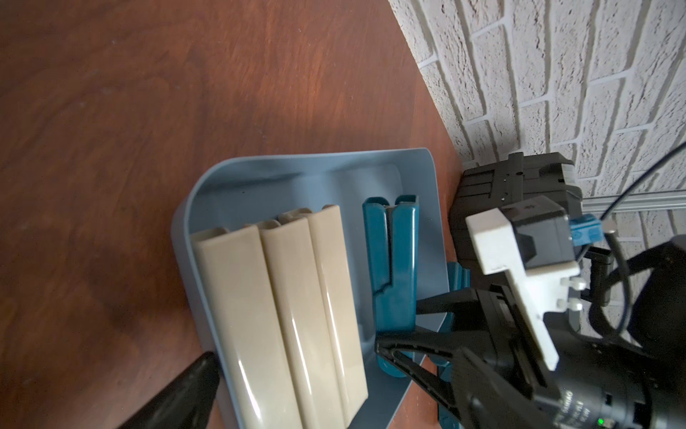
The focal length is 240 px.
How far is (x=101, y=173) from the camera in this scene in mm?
97

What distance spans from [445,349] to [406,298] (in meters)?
0.040

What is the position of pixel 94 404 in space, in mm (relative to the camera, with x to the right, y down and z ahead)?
(-94, 67, 91)

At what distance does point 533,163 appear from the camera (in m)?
0.448

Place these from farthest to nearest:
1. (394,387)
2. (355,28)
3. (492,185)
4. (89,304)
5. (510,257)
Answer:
(492,185), (355,28), (394,387), (510,257), (89,304)

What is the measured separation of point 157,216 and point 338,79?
0.586 feet

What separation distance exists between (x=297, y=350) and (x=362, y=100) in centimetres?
22.0

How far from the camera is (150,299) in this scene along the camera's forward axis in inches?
4.17

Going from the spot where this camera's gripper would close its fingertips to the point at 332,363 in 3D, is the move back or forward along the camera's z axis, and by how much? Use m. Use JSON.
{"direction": "forward", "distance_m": 0.035}

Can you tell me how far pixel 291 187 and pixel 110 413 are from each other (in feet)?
0.433

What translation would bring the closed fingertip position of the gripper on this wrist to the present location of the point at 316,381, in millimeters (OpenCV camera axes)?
(-12, 27, 26)

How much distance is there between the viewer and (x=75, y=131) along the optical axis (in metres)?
0.092

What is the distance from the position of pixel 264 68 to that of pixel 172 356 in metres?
0.161

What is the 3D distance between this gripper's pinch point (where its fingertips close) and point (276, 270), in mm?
41

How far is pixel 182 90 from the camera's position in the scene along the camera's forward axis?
0.120m

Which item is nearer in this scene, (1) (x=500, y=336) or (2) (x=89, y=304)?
(2) (x=89, y=304)

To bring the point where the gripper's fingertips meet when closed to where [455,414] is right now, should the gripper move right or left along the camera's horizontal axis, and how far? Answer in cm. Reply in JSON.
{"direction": "right", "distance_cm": 7.2}

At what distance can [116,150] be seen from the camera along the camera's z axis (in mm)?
100

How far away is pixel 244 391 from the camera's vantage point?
0.095 meters

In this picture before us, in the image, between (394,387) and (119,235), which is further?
(394,387)

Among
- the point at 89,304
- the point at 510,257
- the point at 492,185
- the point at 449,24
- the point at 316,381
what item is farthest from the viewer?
the point at 492,185

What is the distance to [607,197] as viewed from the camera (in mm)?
637

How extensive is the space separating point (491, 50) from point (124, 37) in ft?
1.537

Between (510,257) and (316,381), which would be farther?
(510,257)

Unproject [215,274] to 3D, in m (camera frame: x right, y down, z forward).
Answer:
(-0.045, 0.019, 0.088)

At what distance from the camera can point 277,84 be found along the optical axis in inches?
6.50

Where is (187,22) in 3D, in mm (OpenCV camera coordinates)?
(-78, -95, 124)
